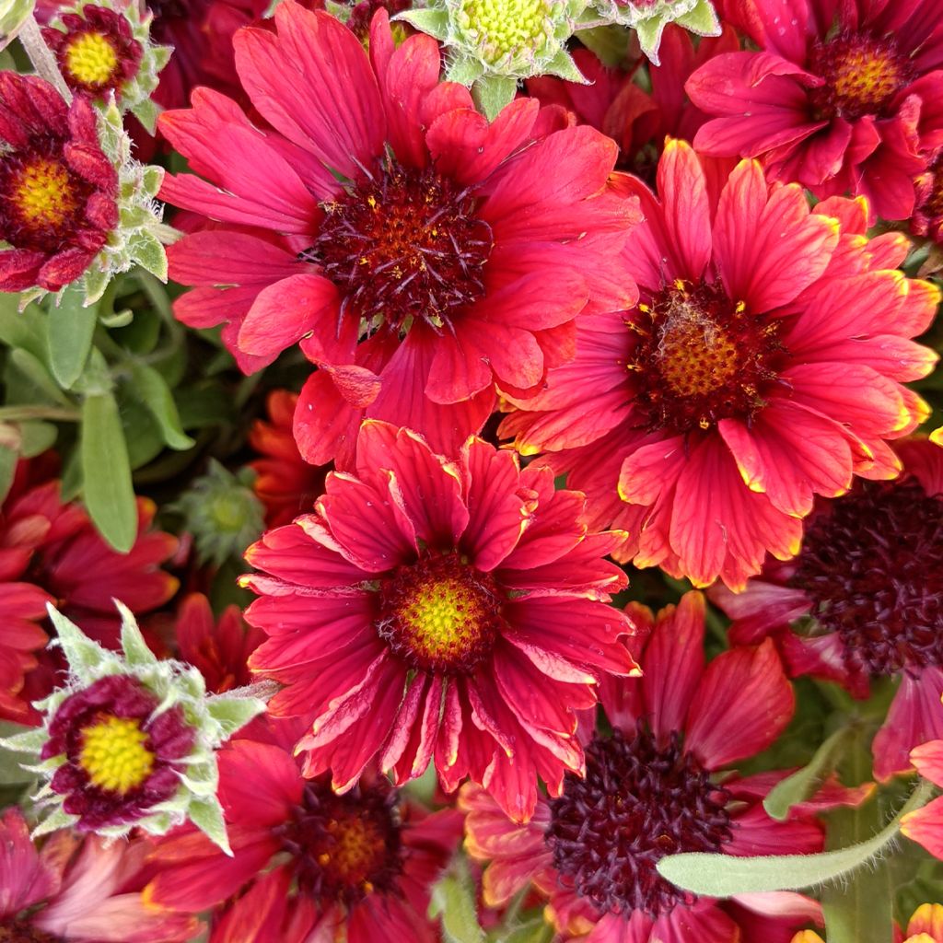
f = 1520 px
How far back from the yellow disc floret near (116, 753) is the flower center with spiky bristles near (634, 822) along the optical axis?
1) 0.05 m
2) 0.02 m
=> 1)
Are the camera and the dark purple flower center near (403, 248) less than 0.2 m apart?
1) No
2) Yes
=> 1)
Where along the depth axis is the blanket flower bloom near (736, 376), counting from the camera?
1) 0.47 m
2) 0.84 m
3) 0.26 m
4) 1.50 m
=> 3)
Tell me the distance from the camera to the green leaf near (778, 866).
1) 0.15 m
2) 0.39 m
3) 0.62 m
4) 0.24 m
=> 4)
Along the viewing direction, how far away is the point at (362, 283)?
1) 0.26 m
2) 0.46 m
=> 1)
